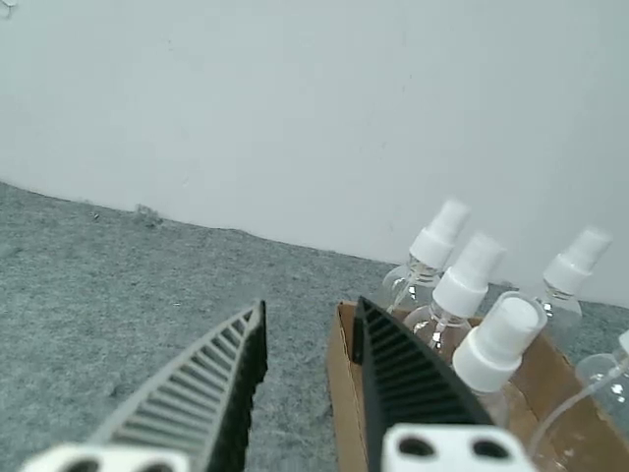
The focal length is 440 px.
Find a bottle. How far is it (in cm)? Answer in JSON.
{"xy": [487, 356], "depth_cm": 16.8}
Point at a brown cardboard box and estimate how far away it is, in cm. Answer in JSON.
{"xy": [544, 378], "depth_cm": 30.1}
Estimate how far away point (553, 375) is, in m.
0.29
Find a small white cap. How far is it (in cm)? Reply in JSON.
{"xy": [571, 267], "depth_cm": 26.5}
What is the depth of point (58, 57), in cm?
39.5
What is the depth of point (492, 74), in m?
0.38
